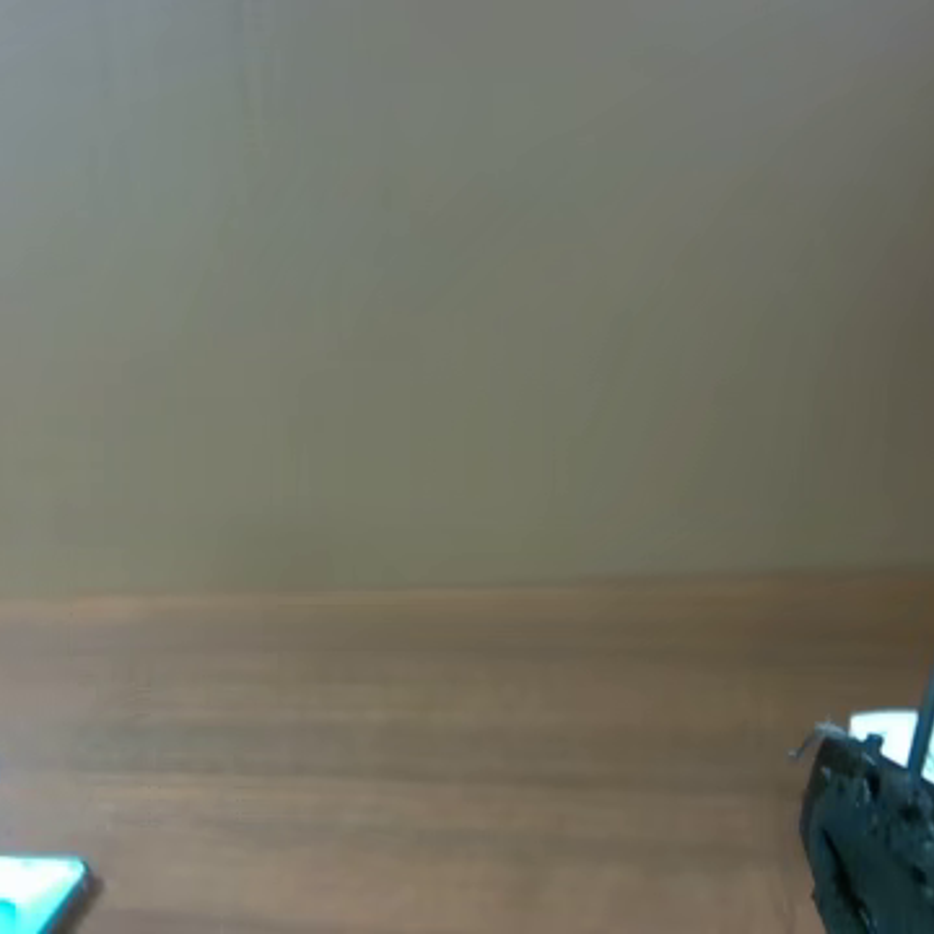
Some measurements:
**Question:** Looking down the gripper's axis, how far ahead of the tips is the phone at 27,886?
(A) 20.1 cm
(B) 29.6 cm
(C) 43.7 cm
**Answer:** A

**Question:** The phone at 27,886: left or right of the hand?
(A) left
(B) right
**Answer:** A

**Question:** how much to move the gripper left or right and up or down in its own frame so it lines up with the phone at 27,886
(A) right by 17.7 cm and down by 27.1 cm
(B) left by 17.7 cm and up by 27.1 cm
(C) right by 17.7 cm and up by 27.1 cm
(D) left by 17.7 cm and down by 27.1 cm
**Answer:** D

